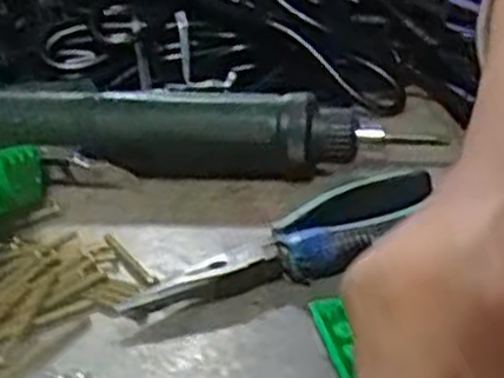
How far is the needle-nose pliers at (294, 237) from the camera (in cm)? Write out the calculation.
Edge pixels: (125, 317), (429, 171)
Physical span across the line of sight ≈ 14.4 cm
Span in pixels = √((429 - 125)² + (317 - 171)²) = 337 px
Focal length ≈ 870 px
Distance = focal length · physical span / span in pixels = 870 · 14.4 / 337 = 37.2 cm
